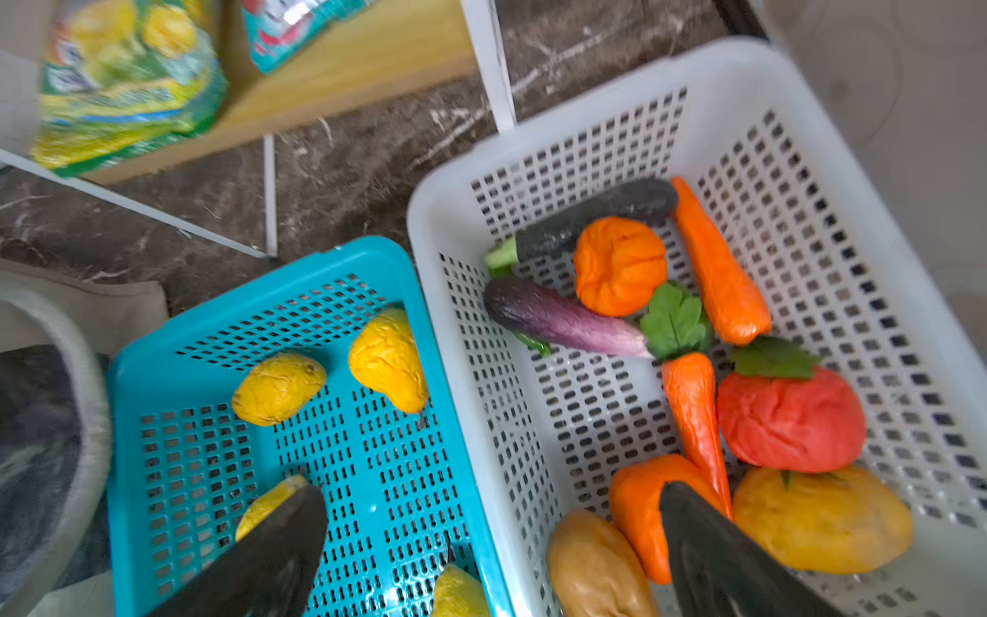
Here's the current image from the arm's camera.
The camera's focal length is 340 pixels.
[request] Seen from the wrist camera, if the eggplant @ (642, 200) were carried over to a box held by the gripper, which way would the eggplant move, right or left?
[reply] left
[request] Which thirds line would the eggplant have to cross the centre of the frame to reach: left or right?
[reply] left
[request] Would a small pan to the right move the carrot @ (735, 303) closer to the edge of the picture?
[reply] no
